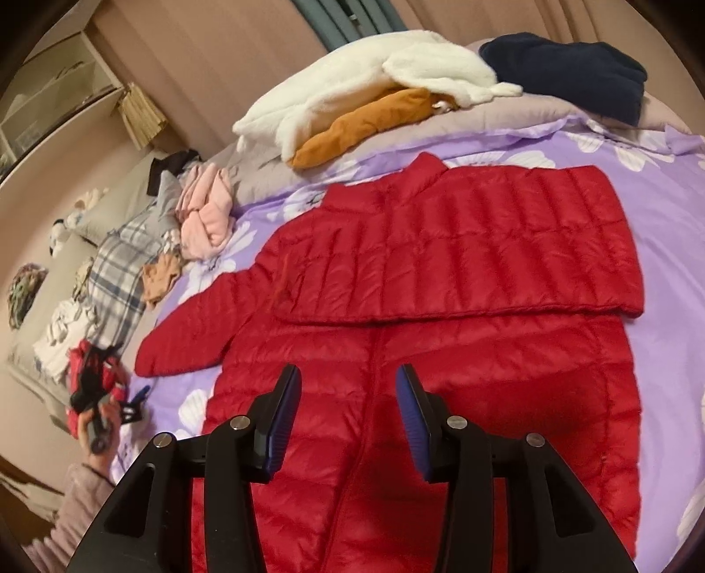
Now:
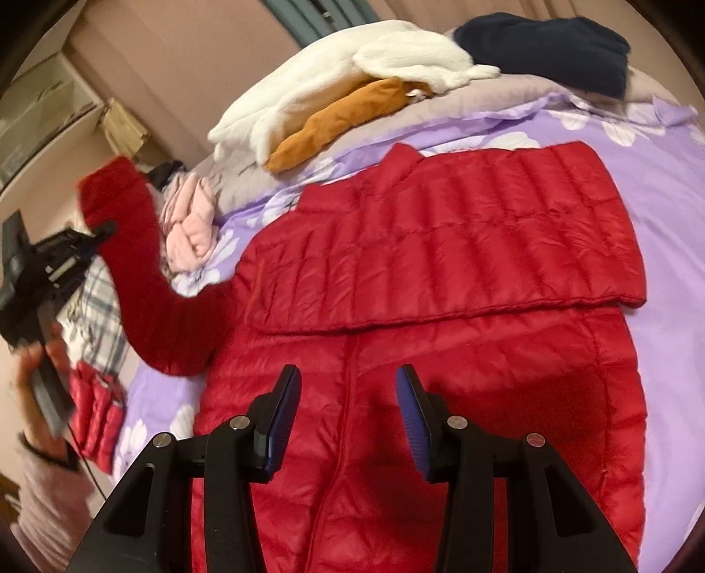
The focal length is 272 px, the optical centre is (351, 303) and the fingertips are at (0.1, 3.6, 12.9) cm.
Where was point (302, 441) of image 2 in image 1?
[327, 425]
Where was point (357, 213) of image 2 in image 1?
[384, 215]
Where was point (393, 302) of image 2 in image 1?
[421, 299]
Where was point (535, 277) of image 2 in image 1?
[548, 285]
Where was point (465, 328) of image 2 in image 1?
[486, 325]
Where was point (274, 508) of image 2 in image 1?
[296, 490]
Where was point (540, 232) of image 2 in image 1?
[554, 246]
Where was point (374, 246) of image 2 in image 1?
[402, 247]
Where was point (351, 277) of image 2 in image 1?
[380, 274]
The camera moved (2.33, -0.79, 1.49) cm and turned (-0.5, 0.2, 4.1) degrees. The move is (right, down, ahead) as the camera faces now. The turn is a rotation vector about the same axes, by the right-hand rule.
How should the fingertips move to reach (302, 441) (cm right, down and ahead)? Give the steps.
Same point in image 1: (327, 425)
Lens distortion: too large to triangulate
Depth ≈ 17.7 cm
Right of the camera ≈ -3.6 cm
Down from the camera ≈ 10.1 cm
From the fingertips = (right, down, depth) - fingertips = (-3.6, 10.1, 17.7) - (0.1, 3.6, 12.9) = (-3.7, 6.5, 4.8) cm
If I closed now, would that point be between the fingertips? no
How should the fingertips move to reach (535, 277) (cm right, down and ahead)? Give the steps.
Same point in image 1: (548, 285)
Lens distortion: too large to triangulate
Depth ≈ 14.0 cm
Right of the camera ≈ 11.4 cm
Down from the camera ≈ -1.6 cm
From the fingertips = (right, down, depth) - fingertips = (11.4, -1.6, 14.0) - (0.1, 3.6, 12.9) = (11.3, -5.2, 1.1) cm
If I closed now, would that point be between the fingertips? no
